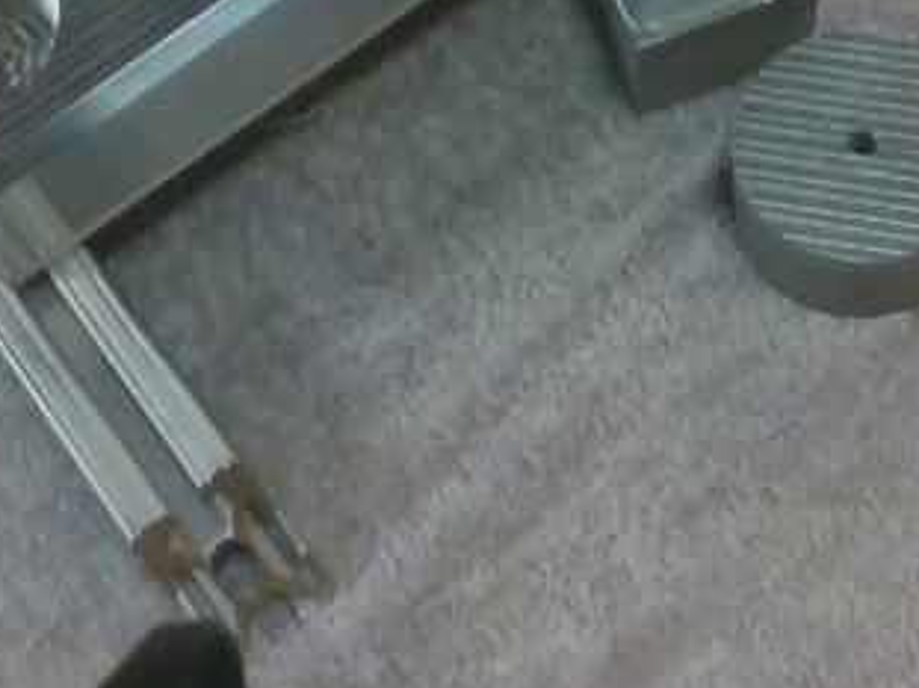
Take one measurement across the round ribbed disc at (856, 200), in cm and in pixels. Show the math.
Actual span ≈ 5.4 cm
Edges: (842, 314), (877, 36)
Span in pixels = √((877 − 842)² + (314 − 36)²) = 280 px
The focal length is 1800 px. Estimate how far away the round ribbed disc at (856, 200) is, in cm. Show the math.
Depth = focal length × actual span ÷ span in pixels = 1800 × 5.4 ÷ 280 = 34.7 cm
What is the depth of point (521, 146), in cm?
37.8
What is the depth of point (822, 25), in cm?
38.1
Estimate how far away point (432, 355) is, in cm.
36.1
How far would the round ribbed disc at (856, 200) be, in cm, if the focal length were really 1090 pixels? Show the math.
Depth = focal length × actual span ÷ span in pixels = 1090 × 5.4 ÷ 280 = 21.0 cm
